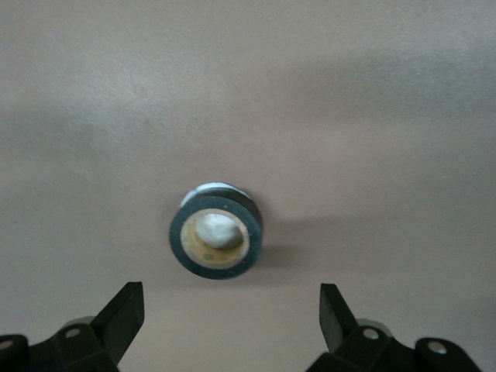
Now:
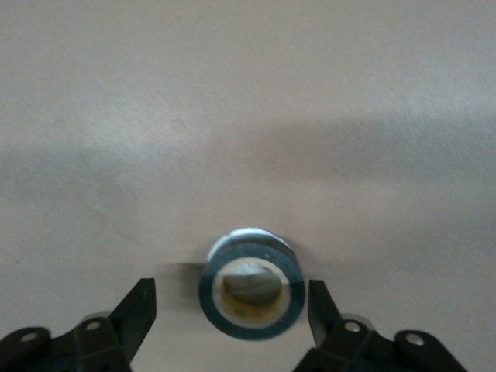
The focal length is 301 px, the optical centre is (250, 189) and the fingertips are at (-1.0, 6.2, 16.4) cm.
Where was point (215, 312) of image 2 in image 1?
[185, 257]
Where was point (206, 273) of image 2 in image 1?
[174, 223]
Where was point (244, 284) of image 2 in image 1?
[213, 232]
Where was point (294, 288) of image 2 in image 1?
[252, 234]
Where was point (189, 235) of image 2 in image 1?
[160, 191]
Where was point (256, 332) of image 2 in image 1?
[221, 272]
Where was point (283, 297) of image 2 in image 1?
[243, 242]
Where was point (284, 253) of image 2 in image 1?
[241, 203]
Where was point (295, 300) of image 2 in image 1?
[253, 244]
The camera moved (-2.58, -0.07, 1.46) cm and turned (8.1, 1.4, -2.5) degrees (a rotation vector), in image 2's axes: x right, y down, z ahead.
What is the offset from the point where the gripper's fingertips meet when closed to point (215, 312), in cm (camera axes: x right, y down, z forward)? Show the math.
In image 1: (185, 257)
Lens distortion: small
With the camera's turn undone = (185, 257) rotated by (-8.1, -1.4, 2.5) degrees = (170, 301)
Disparity in x = 170 - 215 = -45 px
Pixels from centre = 170 - 250 = -80 px
Depth = (focal length * move right - pixels from centre * move ahead) / disparity = (301 * (-2.58) - (-80) * 1.46) / (-45) = (-776.58 - (-116.8)) / (-45) = -659.78 / (-45) = 14.7 cm
Right of the camera = (x - centre x) * depth / focal length = (215 - 250) * 14.7 / 301 = -1.7 cm
Down from the camera = (y - centre y) * depth / focal length = (312 - 189) * 14.7 / 301 = 6.0 cm
From the fingertips = (right, down, depth) - fingertips = (-1.7, 6.0, 14.7) - (-1.0, 6.2, 16.4) = (-0.7, -0.2, -1.7) cm
Between the fingers? yes
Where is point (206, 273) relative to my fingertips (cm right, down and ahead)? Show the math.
In image 1: (174, 223)
Lens distortion: small
With the camera's turn undone = (174, 223) rotated by (-8.1, -1.4, 2.5) degrees = (162, 264)
Disparity in x = 162 - 206 = -44 px
Pixels from centre = 162 - 250 = -88 px
Depth = (focal length * move right - pixels from centre * move ahead) / disparity = (301 * (-2.58) - (-88) * 1.46) / (-44) = (-776.58 - (-128.48)) / (-44) = -648.1 / (-44) = 14.7 cm
Right of the camera = (x - centre x) * depth / focal length = (206 - 250) * 14.7 / 301 = -2.1 cm
Down from the camera = (y - centre y) * depth / focal length = (273 - 189) * 14.7 / 301 = 4.1 cm
From the fingertips = (right, down, depth) - fingertips = (-2.1, 4.1, 14.7) - (-1.0, 6.2, 16.4) = (-1.1, -2.1, -1.7) cm
Between the fingers? no
